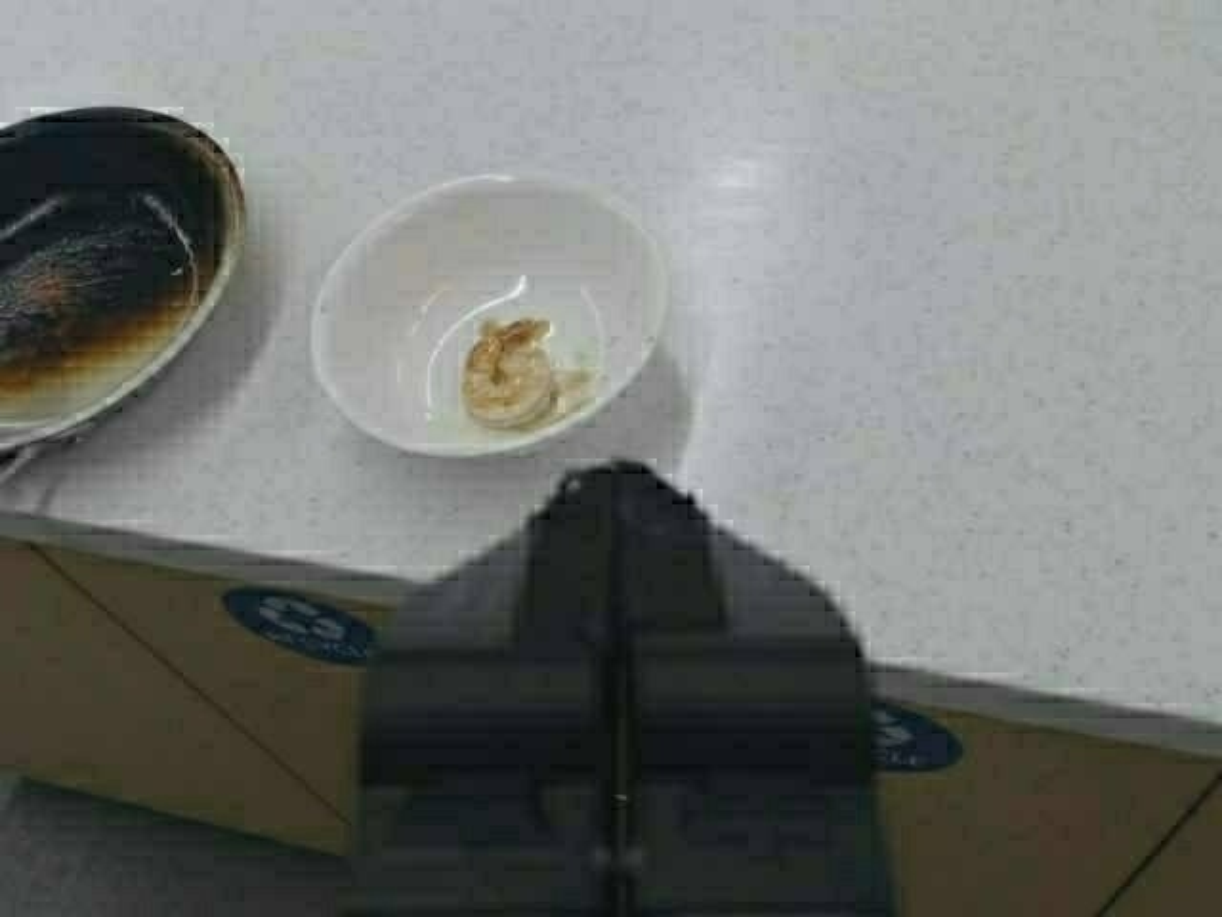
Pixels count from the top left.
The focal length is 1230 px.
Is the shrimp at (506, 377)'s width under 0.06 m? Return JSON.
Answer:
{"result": true}
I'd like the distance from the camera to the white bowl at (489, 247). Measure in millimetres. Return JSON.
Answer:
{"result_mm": 511}
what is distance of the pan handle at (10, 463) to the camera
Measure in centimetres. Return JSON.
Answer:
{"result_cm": 50}
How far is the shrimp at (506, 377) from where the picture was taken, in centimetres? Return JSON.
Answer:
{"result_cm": 48}
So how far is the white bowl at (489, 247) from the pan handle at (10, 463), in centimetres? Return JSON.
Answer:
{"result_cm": 22}
